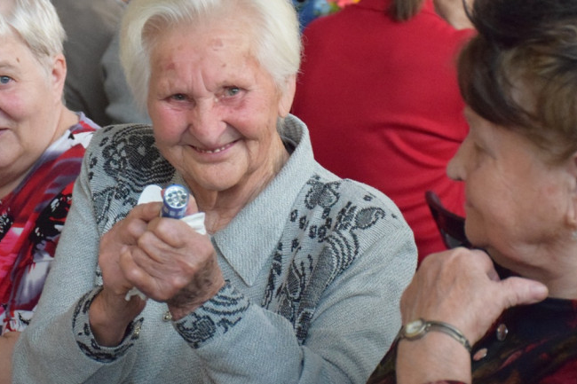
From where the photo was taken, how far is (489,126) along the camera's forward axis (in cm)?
147

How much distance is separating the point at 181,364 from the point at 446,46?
1.45 m

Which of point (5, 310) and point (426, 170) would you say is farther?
point (426, 170)

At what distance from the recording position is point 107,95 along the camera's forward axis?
356 centimetres

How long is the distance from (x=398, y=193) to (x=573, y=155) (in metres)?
1.62

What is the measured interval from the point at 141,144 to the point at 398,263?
0.62m

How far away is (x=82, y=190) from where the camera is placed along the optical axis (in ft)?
6.72

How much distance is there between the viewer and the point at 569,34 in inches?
54.5

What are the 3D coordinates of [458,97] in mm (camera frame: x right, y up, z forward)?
(494, 274, 2921)

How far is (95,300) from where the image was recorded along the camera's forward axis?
5.56ft

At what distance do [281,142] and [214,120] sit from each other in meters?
0.23

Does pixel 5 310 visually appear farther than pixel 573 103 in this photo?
Yes

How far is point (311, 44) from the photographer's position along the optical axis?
314 centimetres

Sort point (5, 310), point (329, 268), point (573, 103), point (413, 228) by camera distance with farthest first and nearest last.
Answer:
1. point (413, 228)
2. point (5, 310)
3. point (329, 268)
4. point (573, 103)

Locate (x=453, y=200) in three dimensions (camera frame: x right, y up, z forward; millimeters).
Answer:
(502, -27, 3073)

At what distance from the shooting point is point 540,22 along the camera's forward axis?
141cm

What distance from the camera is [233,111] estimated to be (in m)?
1.91

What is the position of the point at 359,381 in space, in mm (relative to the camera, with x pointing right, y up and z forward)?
(122, -330, 1751)

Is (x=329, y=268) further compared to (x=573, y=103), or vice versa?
(x=329, y=268)

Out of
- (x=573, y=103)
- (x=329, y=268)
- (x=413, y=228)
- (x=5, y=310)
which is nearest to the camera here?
(x=573, y=103)

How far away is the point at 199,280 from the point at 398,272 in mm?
455

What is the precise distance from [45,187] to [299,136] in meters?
0.62

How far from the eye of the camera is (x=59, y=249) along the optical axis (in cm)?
199
